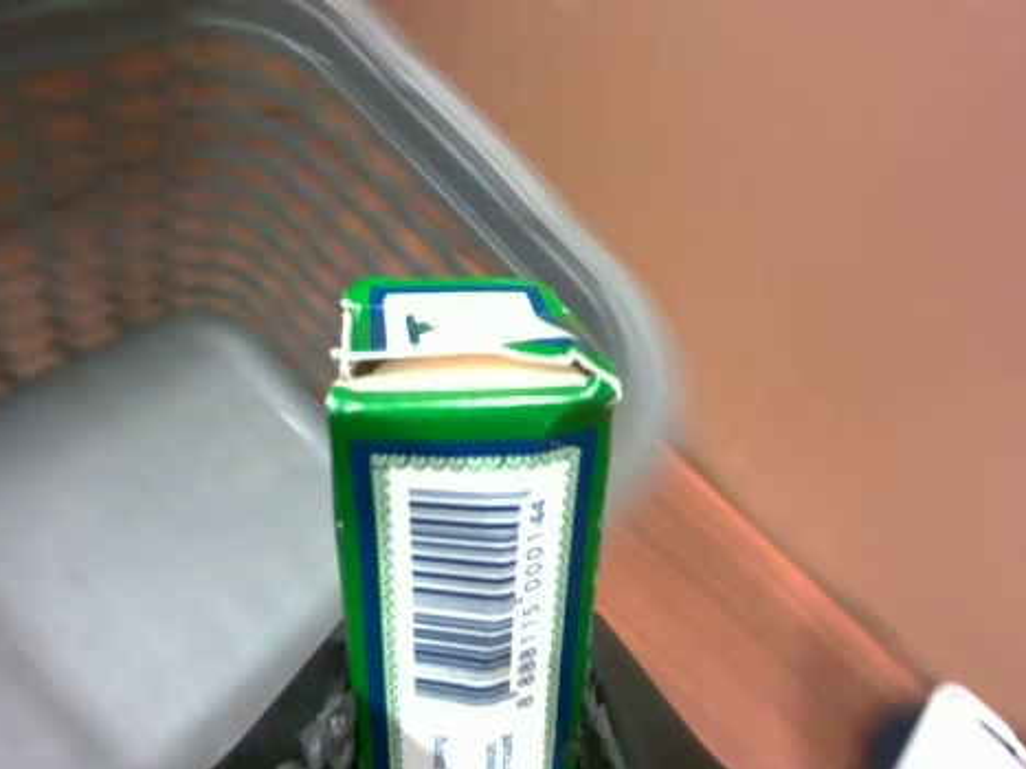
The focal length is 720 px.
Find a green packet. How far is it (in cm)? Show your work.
Position in the image: (477, 387)
Opposite edges: (337, 535), (598, 535)
Span in the image = 598 − 337 = 261 px
Physical span ≈ 2.3 cm
Depth = focal length × physical span ÷ span in the image = 720 × 2.3 ÷ 261 = 6.3 cm
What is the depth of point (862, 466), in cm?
56.0
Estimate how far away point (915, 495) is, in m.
0.548
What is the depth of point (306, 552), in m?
0.452
